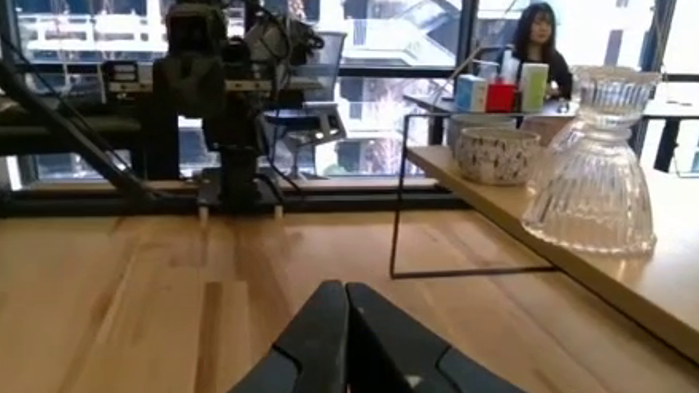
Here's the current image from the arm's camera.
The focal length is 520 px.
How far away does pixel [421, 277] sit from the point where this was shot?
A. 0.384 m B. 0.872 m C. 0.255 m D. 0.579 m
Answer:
D. 0.579 m
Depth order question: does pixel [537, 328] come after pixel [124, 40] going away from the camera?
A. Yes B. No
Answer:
B. No
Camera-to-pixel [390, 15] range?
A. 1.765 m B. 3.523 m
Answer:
B. 3.523 m
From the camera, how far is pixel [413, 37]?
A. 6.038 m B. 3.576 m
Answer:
B. 3.576 m
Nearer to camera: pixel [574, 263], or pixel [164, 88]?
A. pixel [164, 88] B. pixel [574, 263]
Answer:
B. pixel [574, 263]
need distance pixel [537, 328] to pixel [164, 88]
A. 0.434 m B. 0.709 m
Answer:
A. 0.434 m
